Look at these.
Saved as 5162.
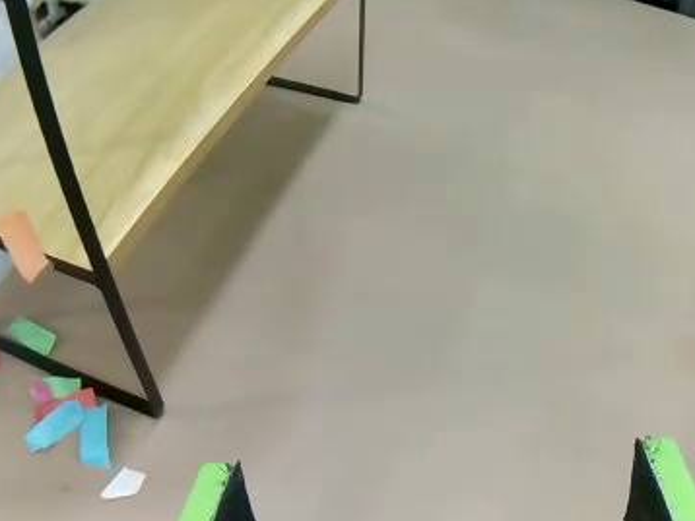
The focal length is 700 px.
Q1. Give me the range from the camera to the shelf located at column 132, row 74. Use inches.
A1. About 19 inches

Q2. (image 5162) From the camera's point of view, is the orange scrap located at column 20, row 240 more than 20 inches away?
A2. Nope

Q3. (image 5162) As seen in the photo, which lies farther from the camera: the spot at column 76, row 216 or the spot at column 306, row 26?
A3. The spot at column 306, row 26

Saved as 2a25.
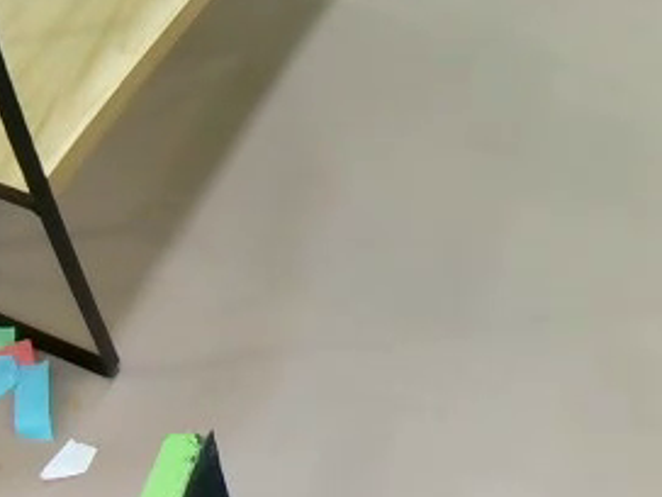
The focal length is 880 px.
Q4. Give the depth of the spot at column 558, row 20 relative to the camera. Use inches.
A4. About 27 inches

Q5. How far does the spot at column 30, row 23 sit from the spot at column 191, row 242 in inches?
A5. About 7 inches

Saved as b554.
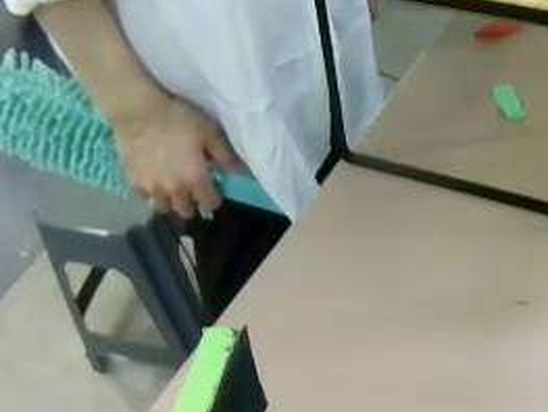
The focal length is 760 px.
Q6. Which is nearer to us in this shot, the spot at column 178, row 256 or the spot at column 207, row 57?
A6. The spot at column 207, row 57

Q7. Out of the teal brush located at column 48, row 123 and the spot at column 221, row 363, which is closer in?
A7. The spot at column 221, row 363

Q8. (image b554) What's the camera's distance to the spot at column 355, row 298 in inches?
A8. About 19 inches

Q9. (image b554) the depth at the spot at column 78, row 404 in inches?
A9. About 60 inches

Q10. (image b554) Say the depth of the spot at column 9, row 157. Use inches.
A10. About 84 inches

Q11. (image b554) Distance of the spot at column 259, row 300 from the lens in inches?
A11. About 19 inches

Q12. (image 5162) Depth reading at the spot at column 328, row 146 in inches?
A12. About 27 inches

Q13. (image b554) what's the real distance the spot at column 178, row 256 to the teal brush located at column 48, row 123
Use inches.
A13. About 22 inches

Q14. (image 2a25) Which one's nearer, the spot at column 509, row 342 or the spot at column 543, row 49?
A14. The spot at column 509, row 342

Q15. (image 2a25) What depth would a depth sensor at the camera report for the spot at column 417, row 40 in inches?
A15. About 26 inches

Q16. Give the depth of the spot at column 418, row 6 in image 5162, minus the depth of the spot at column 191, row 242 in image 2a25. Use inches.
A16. 12 inches

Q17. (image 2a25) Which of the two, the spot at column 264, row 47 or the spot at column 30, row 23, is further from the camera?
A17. The spot at column 264, row 47

